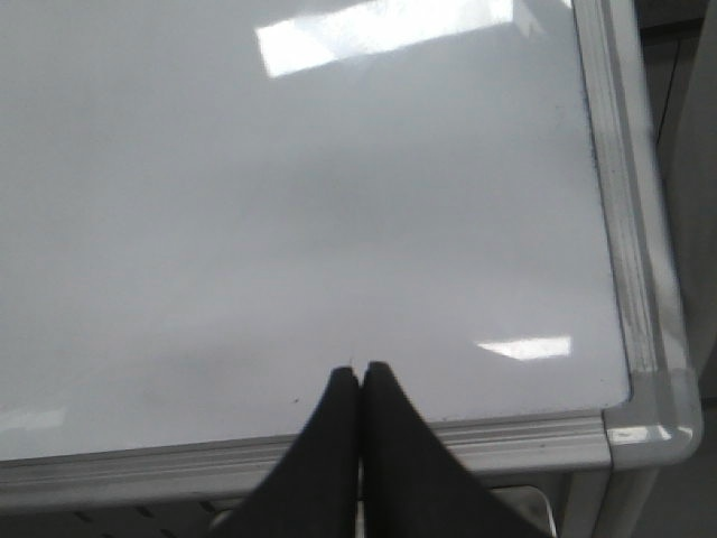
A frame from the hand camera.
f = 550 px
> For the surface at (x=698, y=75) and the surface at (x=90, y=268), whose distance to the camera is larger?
surface at (x=90, y=268)
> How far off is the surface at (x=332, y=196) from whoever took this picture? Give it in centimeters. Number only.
21.1
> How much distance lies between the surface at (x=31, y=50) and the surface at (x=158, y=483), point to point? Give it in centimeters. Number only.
17.8
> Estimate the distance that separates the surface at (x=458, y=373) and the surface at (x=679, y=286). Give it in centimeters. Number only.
8.1
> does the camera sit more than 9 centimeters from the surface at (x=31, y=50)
Yes.
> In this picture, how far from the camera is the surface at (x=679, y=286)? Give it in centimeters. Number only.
19.1
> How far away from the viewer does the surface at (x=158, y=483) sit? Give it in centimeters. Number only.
20.2
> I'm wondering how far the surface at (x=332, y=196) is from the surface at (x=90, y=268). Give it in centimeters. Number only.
9.9
